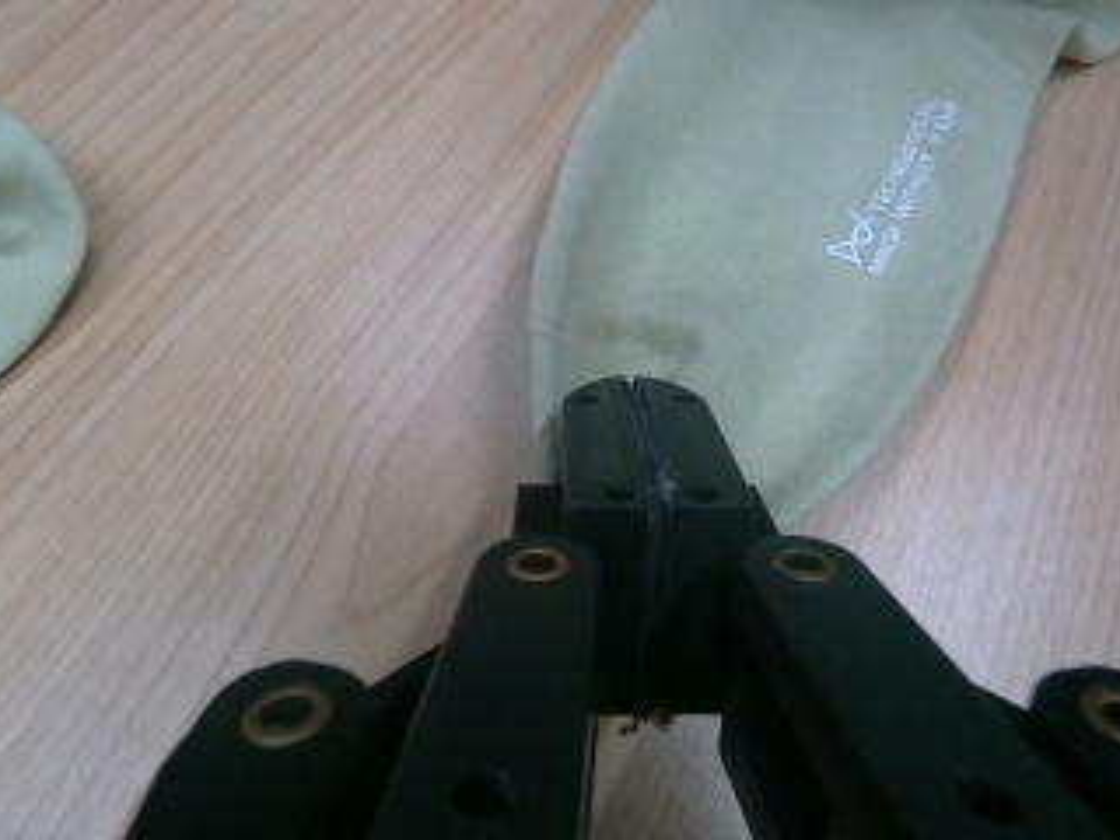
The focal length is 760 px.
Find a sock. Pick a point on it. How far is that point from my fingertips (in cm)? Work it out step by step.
Where the fingertips would meet: pixel (621, 471), depth ≈ 11.4 cm
Sock: pixel (761, 225), depth ≈ 12.3 cm
Forward = object depth − fingertip depth = 12.3 − 11.4 = 0.9 cm
Right of the fingertips ≈ 2.3 cm
Down from the fingertips ≈ -3.9 cm
Straight-line distance = √(forward² + right² + down²) = √(0.9² + 2.3² + (-3.9)²) = 4.6 cm
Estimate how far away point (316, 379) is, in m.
0.12
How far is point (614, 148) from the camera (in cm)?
12.5
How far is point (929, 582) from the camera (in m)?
0.11
